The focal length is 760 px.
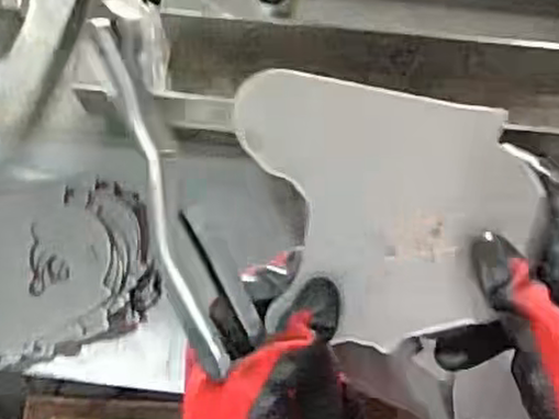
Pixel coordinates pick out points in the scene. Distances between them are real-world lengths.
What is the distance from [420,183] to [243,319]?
0.106 meters

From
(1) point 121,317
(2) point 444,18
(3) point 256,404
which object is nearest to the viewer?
(3) point 256,404

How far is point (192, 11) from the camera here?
45.2 cm

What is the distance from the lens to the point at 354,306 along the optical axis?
36.1cm

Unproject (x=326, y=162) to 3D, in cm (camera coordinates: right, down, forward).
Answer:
(2.3, -2.2, 36.3)

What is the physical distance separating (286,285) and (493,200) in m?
0.106

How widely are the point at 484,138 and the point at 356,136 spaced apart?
0.199ft

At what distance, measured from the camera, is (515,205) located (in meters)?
0.355

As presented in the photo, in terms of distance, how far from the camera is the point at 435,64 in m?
0.471

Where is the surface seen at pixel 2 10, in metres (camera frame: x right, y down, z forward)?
(-0.244, -0.176, 0.671)

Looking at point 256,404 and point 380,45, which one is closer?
point 256,404

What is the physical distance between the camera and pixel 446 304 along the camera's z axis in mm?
357

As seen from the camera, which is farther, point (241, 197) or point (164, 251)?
point (241, 197)

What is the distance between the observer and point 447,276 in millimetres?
358

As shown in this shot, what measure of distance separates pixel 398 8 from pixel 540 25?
86 mm

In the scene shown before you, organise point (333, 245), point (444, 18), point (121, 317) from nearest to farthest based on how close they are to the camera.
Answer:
point (333, 245) → point (444, 18) → point (121, 317)

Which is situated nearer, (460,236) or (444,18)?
(460,236)

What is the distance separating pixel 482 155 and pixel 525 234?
1.66 inches

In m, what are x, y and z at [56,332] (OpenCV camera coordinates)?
(-0.161, 0.089, 0.550)

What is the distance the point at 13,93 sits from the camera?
0.668 meters

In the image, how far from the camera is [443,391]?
533 millimetres

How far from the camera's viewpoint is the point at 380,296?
0.361m

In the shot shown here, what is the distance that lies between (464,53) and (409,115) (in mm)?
128
